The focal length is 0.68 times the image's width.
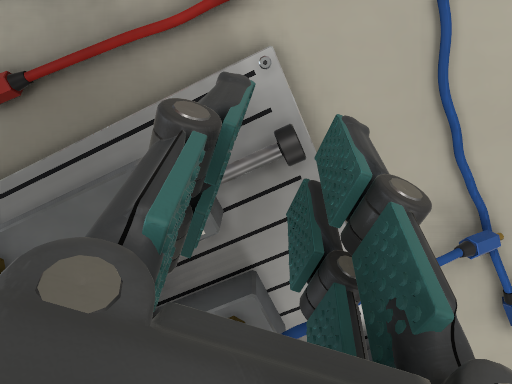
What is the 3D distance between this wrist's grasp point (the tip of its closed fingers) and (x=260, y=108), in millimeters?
108

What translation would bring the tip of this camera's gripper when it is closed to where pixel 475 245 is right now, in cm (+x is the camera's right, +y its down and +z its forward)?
(14.6, 4.3, 11.5)

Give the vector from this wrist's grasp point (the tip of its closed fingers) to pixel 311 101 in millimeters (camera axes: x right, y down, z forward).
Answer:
(32, -54, 107)

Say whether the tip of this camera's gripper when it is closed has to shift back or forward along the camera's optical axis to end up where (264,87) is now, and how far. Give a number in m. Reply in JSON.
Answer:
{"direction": "forward", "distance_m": 0.092}

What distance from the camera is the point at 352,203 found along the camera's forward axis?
10.0 cm

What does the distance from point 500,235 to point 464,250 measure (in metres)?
0.044

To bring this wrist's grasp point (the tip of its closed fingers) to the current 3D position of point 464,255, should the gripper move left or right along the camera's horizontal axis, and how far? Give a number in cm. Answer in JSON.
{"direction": "right", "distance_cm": 13.8}

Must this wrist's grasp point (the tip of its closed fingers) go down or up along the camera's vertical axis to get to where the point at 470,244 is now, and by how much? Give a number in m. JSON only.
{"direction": "down", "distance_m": 0.043}

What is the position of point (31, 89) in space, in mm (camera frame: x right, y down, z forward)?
(-149, -68, 234)

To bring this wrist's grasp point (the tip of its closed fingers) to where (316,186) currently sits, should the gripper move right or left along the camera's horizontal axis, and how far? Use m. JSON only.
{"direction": "right", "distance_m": 0.019}

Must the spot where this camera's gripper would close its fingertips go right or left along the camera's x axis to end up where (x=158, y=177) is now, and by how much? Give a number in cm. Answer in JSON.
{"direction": "left", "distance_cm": 2.2}

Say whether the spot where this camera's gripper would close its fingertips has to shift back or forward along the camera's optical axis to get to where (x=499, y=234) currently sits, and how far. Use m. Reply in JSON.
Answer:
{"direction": "forward", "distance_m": 0.133}

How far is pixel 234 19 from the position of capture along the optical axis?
0.219 m

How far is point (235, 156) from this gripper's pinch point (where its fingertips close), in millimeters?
111

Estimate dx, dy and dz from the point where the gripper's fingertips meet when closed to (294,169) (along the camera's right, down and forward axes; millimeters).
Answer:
(21, -9, 111)

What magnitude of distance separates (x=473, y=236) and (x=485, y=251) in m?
0.012

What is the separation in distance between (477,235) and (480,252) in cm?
1.4

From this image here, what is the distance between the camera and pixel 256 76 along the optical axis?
219 millimetres

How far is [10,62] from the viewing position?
8.97 inches

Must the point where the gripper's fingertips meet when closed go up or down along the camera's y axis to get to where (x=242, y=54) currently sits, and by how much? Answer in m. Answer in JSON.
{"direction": "up", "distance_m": 0.082}
